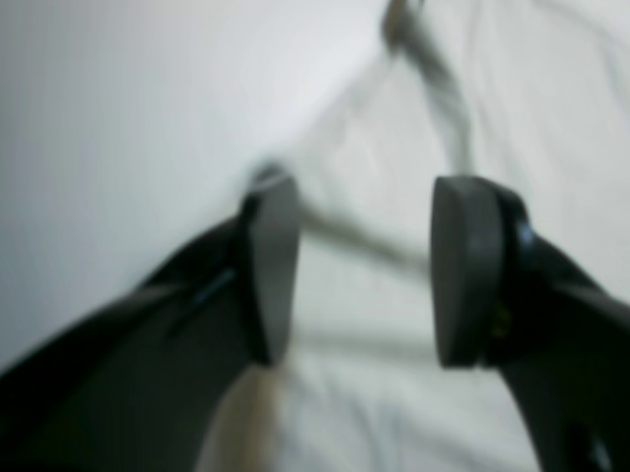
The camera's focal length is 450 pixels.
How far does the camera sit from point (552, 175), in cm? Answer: That's 24.4 centimeters.
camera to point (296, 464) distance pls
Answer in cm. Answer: Maybe 22.0 centimeters.
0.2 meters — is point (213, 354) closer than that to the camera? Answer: yes
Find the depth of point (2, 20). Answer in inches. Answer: Roughly 8.7 inches.
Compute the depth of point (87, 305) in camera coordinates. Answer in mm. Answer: Roughly 214 millimeters from the viewpoint.
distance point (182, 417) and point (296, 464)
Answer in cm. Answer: Straight line: 16.3 centimeters.
